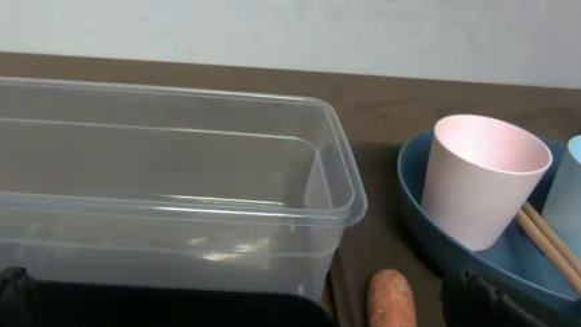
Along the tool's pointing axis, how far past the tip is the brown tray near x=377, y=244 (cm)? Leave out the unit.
19.2

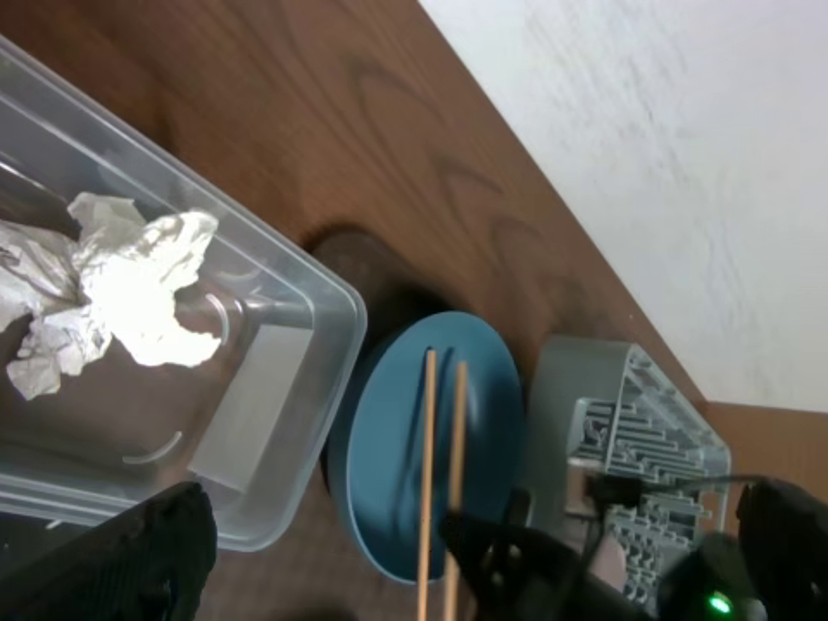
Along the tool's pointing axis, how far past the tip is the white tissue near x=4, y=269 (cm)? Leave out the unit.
13.6

